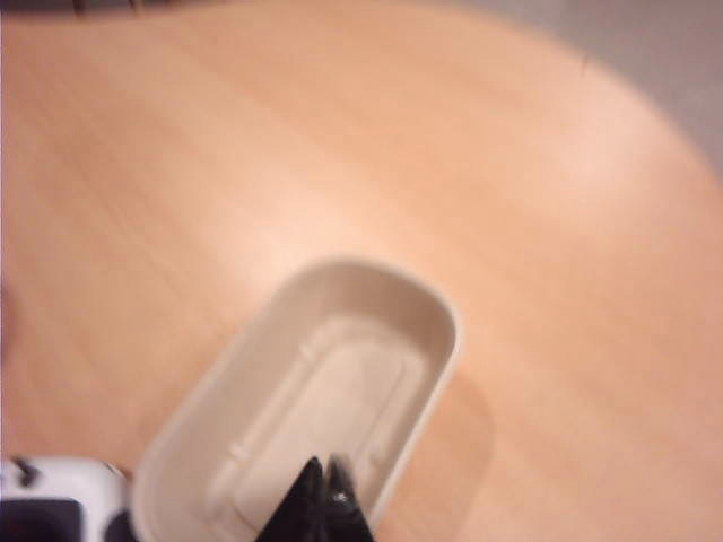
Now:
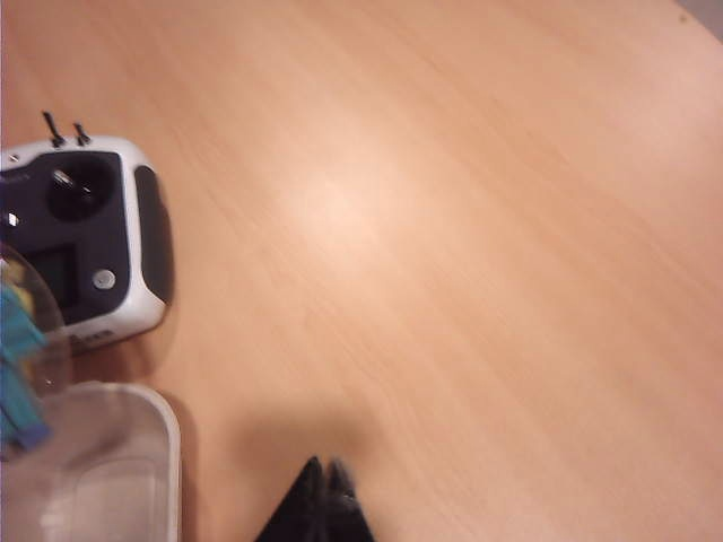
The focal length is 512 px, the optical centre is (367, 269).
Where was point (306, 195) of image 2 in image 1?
[248, 250]
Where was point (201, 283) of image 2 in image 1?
[142, 350]
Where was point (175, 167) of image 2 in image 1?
[110, 237]
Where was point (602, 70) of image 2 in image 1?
[517, 110]
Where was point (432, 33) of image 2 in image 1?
[357, 92]
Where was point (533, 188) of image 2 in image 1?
[469, 219]
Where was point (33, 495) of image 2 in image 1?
out of view
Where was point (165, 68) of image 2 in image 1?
[96, 144]
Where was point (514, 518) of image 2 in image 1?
out of view
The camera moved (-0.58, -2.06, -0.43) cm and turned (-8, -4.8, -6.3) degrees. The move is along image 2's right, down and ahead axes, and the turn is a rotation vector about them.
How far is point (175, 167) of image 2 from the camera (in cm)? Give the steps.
In image 1: (110, 237)
Lens distortion: small
With the camera's turn undone = (110, 237) rotated by (8, 4.8, 6.3) degrees = (165, 141)
Parallax in y = 141 - 167 = -26 px
Pixels from centre = 141 - 269 = -128 px
Depth = (focal length * move down - pixels from centre * move ahead) / parallax = (512 * (-2.06) - (-128) * (-0.43)) / (-26) = (-1054.72 - 55.04) / (-26) = -1109.76 / (-26) = 42.7 cm
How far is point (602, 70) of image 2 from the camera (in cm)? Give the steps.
In image 1: (517, 110)
Lens distortion: small
With the camera's turn undone = (517, 110) rotated by (8, 4.8, 6.3) degrees = (597, 43)
Parallax in y = 43 - 70 = -27 px
Pixels from centre = 43 - 269 = -226 px
Depth = (focal length * move down - pixels from centre * move ahead) / parallax = (512 * (-2.06) - (-226) * (-0.43)) / (-27) = (-1054.72 - 97.18) / (-27) = -1151.9 / (-27) = 42.7 cm
